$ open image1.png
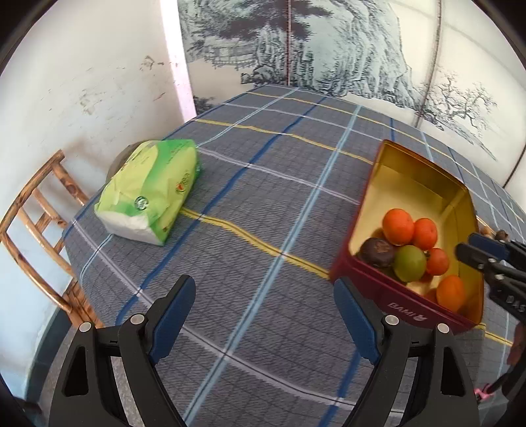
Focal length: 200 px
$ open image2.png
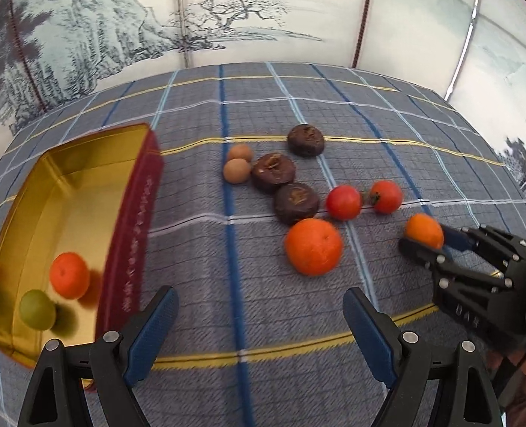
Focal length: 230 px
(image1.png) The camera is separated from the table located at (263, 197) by 242 mm.
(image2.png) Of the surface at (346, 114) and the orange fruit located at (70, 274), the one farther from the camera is the surface at (346, 114).
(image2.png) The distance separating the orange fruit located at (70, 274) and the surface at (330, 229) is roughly 202 mm.
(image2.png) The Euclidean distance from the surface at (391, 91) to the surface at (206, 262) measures 529 mm.
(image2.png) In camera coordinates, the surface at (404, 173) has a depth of 245 mm.
